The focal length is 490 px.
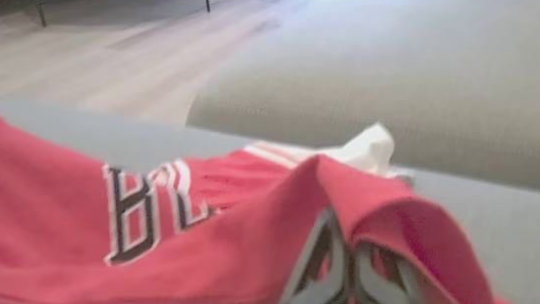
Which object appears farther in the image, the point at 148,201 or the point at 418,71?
the point at 418,71

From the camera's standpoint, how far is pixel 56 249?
0.855 feet

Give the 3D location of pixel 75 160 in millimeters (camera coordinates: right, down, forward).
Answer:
(-103, 5, 281)

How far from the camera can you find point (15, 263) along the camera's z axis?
247 mm

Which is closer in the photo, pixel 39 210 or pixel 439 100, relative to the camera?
pixel 39 210

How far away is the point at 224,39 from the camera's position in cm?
206.3

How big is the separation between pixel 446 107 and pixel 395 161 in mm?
95

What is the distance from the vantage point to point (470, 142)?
0.562 meters

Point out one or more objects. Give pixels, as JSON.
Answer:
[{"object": "red cloth", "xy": [186, 249]}]

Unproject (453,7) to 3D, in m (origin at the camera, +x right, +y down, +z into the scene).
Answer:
(0.373, -0.297, 0.969)

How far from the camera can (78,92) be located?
163.5 cm

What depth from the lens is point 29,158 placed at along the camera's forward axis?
0.898 ft

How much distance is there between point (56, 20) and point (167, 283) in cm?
248.0

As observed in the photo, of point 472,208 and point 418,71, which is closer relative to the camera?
point 472,208

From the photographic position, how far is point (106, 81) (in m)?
1.703

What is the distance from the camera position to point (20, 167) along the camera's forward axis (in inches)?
10.65

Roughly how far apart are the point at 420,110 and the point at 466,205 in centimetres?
25.3

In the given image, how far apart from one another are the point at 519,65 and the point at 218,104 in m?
0.452
